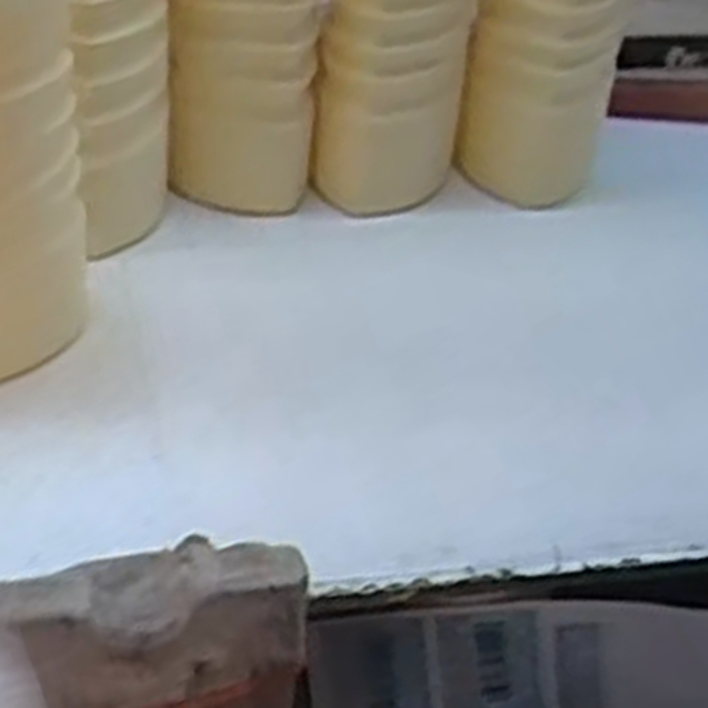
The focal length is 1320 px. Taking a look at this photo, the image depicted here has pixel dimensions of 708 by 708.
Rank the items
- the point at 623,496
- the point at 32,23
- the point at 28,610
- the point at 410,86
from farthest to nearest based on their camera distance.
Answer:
1. the point at 410,86
2. the point at 623,496
3. the point at 32,23
4. the point at 28,610

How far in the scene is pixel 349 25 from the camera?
2.013 ft

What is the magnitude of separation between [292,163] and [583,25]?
0.152 m

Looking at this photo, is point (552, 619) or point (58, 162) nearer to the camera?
point (58, 162)

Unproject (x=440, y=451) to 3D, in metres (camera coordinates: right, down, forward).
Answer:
(0.036, 0.041, 0.557)

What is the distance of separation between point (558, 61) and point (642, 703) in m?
0.294

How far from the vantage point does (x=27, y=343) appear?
0.545m

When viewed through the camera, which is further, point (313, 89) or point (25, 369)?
point (313, 89)

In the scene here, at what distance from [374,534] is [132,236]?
0.698 feet

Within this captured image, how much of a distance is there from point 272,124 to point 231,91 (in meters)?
0.025

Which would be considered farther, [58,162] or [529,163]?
[529,163]

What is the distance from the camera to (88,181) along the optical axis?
59.0cm

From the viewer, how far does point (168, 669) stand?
448 mm

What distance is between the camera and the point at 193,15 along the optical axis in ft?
2.007

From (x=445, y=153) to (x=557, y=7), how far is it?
106 mm

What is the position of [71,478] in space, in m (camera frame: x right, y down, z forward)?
(-0.107, 0.047, 0.496)

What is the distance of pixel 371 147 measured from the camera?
0.642m

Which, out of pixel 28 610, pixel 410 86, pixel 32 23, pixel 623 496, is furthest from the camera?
pixel 410 86

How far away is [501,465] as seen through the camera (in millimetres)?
546

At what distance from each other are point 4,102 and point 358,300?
23.1cm

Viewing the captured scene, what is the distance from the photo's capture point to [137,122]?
1.978ft

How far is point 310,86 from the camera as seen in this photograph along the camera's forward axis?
645 millimetres

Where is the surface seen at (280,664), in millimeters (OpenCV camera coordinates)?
(-26, 107, 463)
